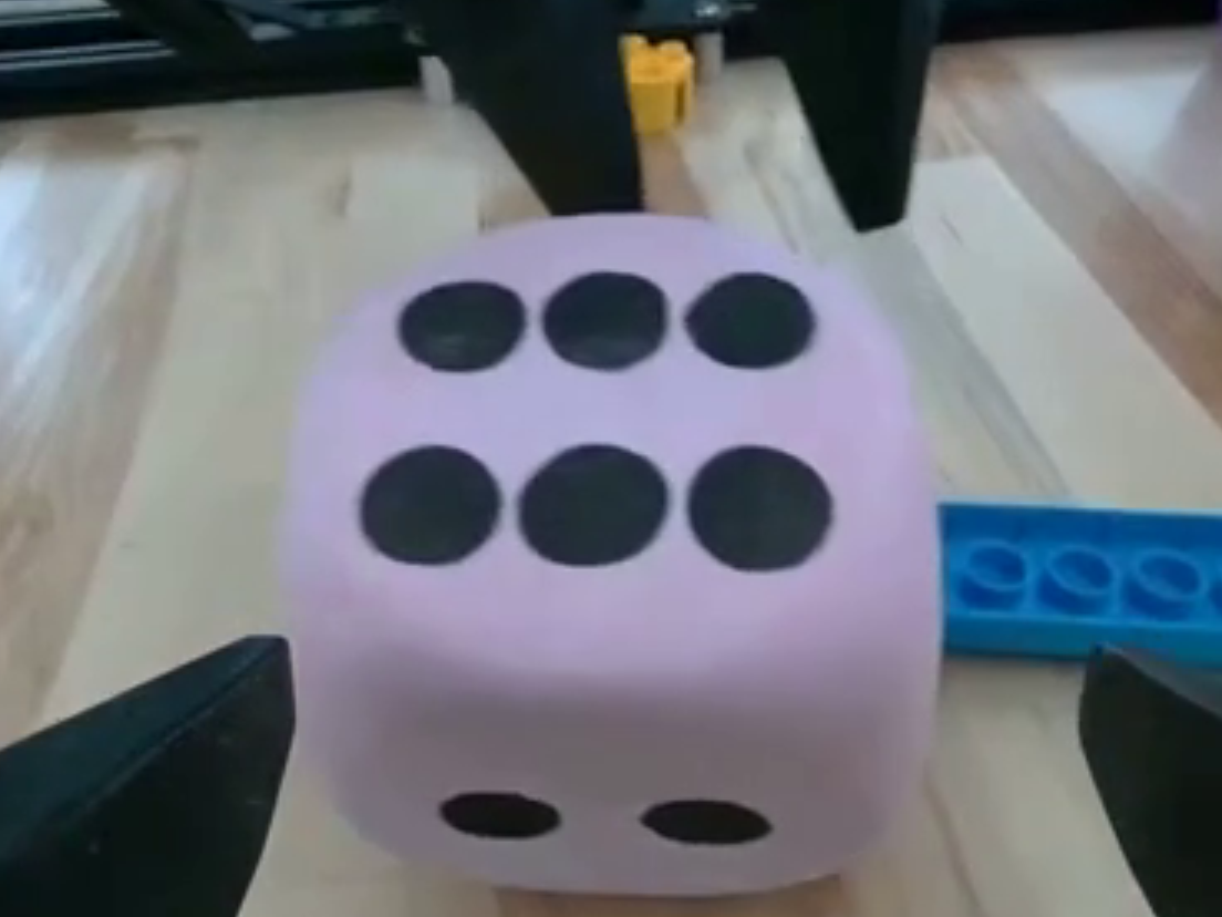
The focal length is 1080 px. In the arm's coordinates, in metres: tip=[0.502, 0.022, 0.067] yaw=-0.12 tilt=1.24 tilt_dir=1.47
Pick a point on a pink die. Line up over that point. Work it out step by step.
Pink die: pixel (615, 622)
Going straight down, the gripper lands at: (702, 740)
Offset right in the picture ~ -0.009 m
Offset up in the picture ~ 0.009 m
Picture right, in the arm's axes = (cos(yaw), sin(yaw)) = (cos(-0.12), sin(-0.12)) = (0.993, -0.120)
Picture up, in the arm's axes = (-sin(yaw), cos(yaw)) = (0.120, 0.993)
Move = offset right * picture right + offset up * picture up = -0.009 * (0.993, -0.120) + 0.009 * (0.120, 0.993) = (-0.008, 0.010) m
New position = tip + move = (0.502, 0.022) + (-0.008, 0.010) = (0.494, 0.032) m
Distance to move = sqrt((-0.008)**2 + 0.010**2) = 0.013 m
Already lined up (within 0.02 m)? 0.013 < 0.02, so yes
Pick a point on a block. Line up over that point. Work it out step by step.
Block: pixel (1207, 589)
Going straight down, the gripper lands at: (702, 740)
Offset right in the picture ~ 0.103 m
Offset up in the picture ~ 0.077 m
Picture right, in the arm's axes = (cos(yaw), sin(yaw)) = (cos(-0.12), sin(-0.12)) = (0.993, -0.120)
Picture up, in the arm's axes = (-sin(yaw), cos(yaw)) = (0.120, 0.993)
Move = offset right * picture right + offset up * picture up = 0.103 * (0.993, -0.120) + 0.077 * (0.120, 0.993) = (0.112, 0.064) m
New position = tip + move = (0.502, 0.022) + (0.112, 0.064) = (0.614, 0.086) m
Distance to move = sqrt(0.112**2 + 0.064**2) = 0.129 m
Already lined up (within 0.02 m)? 0.129 >= 0.02, so no
